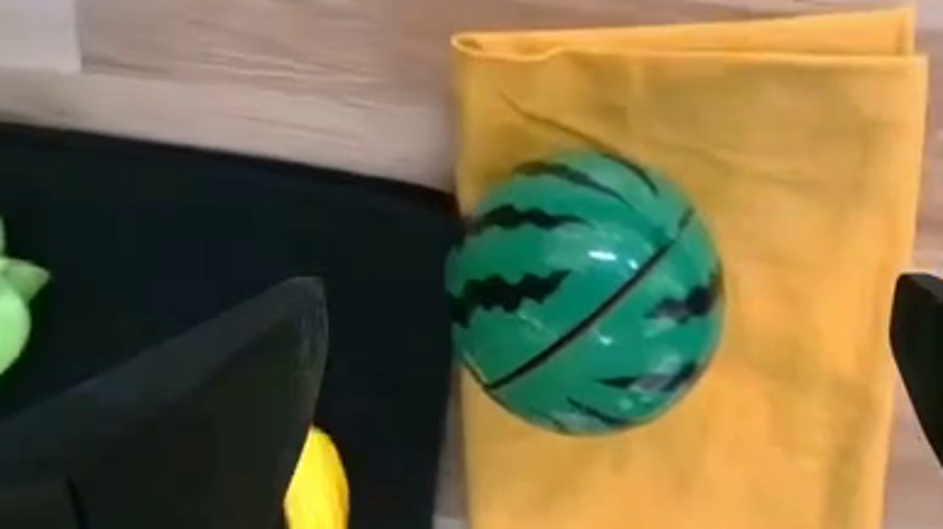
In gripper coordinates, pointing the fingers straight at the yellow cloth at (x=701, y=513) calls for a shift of 3.5 centimeters to the right and 11.7 centimeters down.
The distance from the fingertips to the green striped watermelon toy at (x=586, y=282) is 4.2 centimeters.
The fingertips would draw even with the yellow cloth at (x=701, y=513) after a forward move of 8.4 centimeters.
